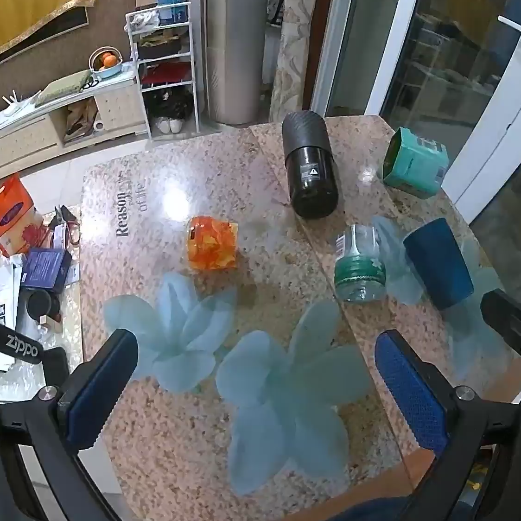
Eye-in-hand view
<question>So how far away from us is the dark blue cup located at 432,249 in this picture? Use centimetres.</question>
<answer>33.0 cm</answer>
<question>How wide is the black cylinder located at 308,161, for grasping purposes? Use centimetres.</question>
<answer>6.6 cm</answer>
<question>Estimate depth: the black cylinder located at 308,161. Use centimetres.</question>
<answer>37.0 cm</answer>
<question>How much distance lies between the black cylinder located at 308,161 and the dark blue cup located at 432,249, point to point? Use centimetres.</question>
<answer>20.6 cm</answer>
